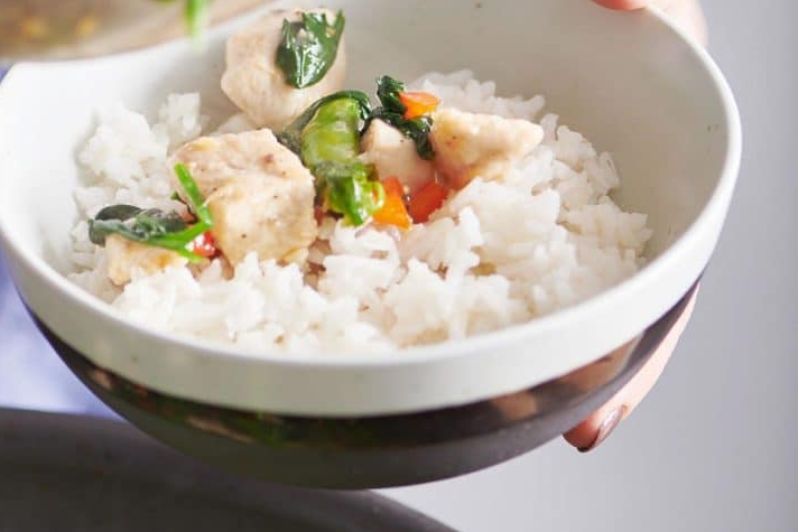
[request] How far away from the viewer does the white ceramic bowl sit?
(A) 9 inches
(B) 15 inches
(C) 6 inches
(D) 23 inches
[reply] D
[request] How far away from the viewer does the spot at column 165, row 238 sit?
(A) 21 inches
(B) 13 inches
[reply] A
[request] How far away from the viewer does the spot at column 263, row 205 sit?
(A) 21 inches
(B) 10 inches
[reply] A
